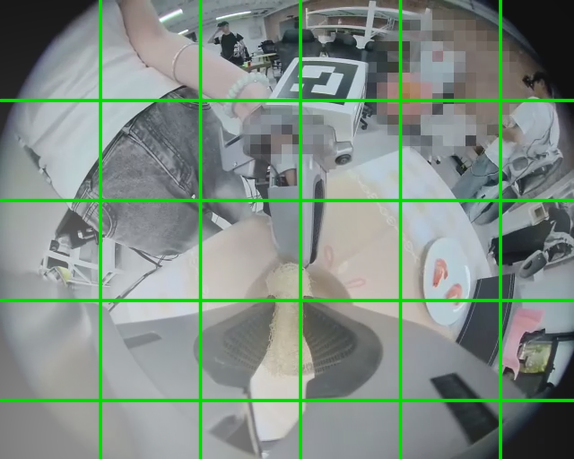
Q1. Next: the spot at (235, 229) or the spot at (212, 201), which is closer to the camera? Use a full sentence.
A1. In the depth comparison of the spot at (235, 229) and the spot at (212, 201), the closer one is the spot at (235, 229).

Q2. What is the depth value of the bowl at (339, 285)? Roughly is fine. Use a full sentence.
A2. The bowl at (339, 285) is at a depth of 17 centimetres.

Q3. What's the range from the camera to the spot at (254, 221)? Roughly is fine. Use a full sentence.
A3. From the viewpoint of this photo, the spot at (254, 221) is 21 centimetres away.

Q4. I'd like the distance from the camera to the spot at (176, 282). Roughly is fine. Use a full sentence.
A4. The distance from the camera to the spot at (176, 282) comes out to 18 centimetres.

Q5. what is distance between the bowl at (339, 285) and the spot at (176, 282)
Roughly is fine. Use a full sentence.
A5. The 3D distance between the bowl at (339, 285) and the spot at (176, 282) comes to 26 centimetres.

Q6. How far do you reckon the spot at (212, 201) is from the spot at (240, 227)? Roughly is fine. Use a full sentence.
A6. The spot at (240, 227) lies at a distance from the spot at (212, 201) of about 19 centimetres.

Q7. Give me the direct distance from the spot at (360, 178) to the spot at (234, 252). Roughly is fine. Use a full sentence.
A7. As the crow flies, the spot at (360, 178) to the spot at (234, 252) is 26 centimetres.

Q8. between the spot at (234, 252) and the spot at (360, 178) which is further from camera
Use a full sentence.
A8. Depth comparison of the spot at (234, 252) and the spot at (360, 178): the farther is the spot at (360, 178).

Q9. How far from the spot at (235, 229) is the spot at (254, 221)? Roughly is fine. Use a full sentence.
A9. A straight line from the spot at (254, 221) to the spot at (235, 229) would be 3 centimetres long.

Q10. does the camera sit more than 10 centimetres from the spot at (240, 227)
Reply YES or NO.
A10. YES

